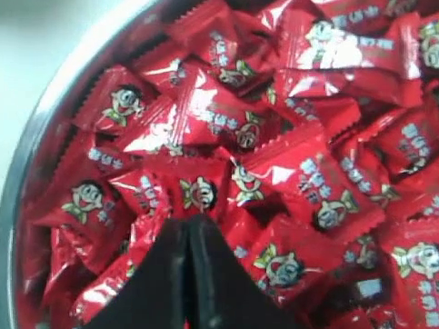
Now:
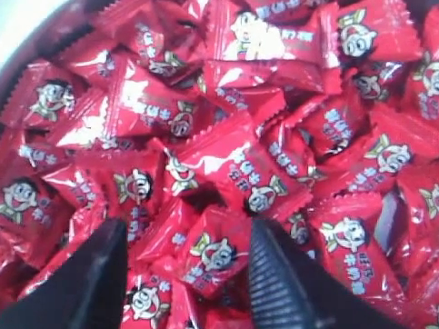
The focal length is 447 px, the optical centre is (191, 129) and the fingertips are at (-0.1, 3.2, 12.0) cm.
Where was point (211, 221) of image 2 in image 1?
[279, 231]
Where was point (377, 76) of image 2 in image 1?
out of view
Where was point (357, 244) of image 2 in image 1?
[434, 271]
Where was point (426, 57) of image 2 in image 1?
out of view
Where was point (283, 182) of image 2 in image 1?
[355, 198]
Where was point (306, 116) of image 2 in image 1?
[382, 130]
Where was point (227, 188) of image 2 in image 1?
[296, 200]
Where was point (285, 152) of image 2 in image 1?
[358, 167]
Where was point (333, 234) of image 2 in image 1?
[406, 259]
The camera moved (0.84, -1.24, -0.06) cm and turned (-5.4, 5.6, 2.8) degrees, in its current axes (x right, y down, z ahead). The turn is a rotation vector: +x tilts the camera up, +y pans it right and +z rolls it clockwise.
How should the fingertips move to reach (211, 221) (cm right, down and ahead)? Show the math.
In image 1: (279, 231)
Lens distortion: small
Corrected for the turn = (279, 231) rotated by (5.4, -5.6, -2.8) degrees = (237, 183)
Shift in y = 183 - 221 = -38 px
Pixels from centre = 183 - 129 = 54 px
Depth = (focal length * move down - pixels from centre * move ahead) / shift = (447 * (-1.24) - 54 * (-0.06)) / (-38) = (-554.28 - (-3.24)) / (-38) = -551.04 / (-38) = 14.5 cm
Right of the camera = (x - centre x) * depth / focal length = (211 - 191) * 14.5 / 447 = 0.6 cm
Down from the camera = (y - centre y) * depth / focal length = (221 - 129) * 14.5 / 447 = 3.0 cm
Offset = (right, down, depth) - fingertips = (0.6, 3.0, 14.5) - (-0.1, 3.2, 12.0) = (0.7, -0.2, 2.5) cm
Would the fingertips close on that exact spot? no
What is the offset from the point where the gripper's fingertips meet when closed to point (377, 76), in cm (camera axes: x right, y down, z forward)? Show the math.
In image 1: out of view, so can't triangulate
Depth: about 15.9 cm
Right of the camera = (x - centre x) * depth / focal length = (377 - 191) * 15.9 / 447 = 6.6 cm
Down from the camera = (y - centre y) * depth / focal length = (76 - 129) * 15.9 / 447 = -1.9 cm
Offset = (right, down, depth) - fingertips = (6.6, -1.9, 15.9) - (-0.1, 3.2, 12.0) = (6.7, -5.1, 3.9) cm
Would the fingertips close on that exact spot? no
